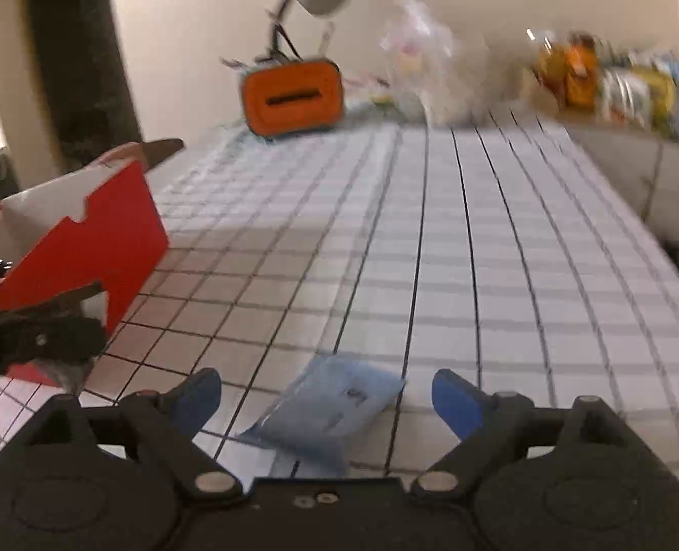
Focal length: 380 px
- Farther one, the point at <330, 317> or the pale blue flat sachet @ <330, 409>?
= point at <330, 317>
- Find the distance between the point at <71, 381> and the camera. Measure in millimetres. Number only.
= 136
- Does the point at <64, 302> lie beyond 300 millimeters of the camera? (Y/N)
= N
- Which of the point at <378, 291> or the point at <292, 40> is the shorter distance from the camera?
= point at <378, 291>
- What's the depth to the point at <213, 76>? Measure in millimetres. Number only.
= 1027
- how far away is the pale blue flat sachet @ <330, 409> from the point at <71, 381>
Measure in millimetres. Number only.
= 139
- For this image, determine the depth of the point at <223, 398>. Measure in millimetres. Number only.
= 219
